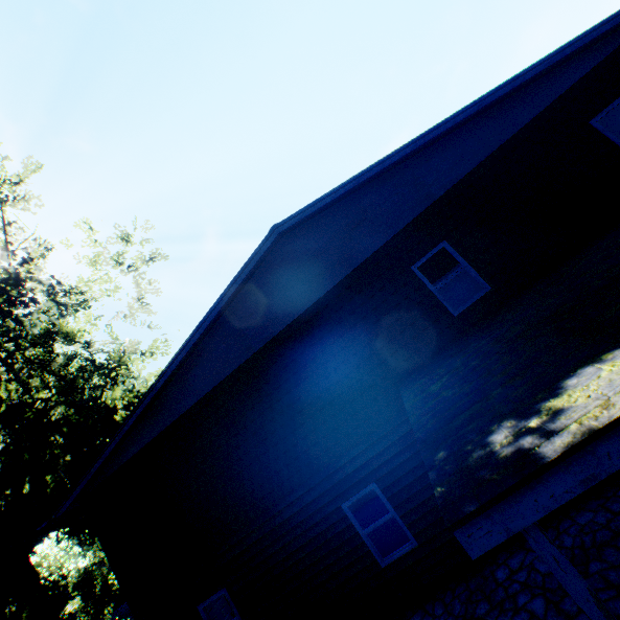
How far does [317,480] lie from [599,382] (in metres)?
6.82

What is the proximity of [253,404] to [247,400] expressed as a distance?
0.68 ft

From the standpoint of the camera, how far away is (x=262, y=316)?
939cm

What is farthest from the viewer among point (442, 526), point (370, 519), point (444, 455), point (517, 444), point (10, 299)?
point (370, 519)

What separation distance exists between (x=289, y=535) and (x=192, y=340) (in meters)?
5.69

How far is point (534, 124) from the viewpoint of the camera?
7966mm

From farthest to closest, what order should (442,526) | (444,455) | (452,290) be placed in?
(452,290), (442,526), (444,455)

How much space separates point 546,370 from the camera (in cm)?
398

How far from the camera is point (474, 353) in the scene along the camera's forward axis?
626 cm

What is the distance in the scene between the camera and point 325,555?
315 inches

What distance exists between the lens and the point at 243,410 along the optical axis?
9184mm

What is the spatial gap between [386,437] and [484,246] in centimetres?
513

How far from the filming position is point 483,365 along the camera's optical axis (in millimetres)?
5466

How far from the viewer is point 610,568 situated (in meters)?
5.03

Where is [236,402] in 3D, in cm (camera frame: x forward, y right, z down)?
(927, -203, 257)

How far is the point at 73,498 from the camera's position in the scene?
9.85 meters

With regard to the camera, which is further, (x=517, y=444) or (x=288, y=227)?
(x=288, y=227)

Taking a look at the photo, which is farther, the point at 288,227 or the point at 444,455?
the point at 288,227

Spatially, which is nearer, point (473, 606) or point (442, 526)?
point (473, 606)

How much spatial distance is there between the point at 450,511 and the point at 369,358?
17.6ft

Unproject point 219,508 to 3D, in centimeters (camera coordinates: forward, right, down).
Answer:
(900, -248, 543)

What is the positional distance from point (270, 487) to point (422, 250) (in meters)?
7.26

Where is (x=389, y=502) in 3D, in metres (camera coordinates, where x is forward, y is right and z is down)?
(7.76, 1.88, 4.55)
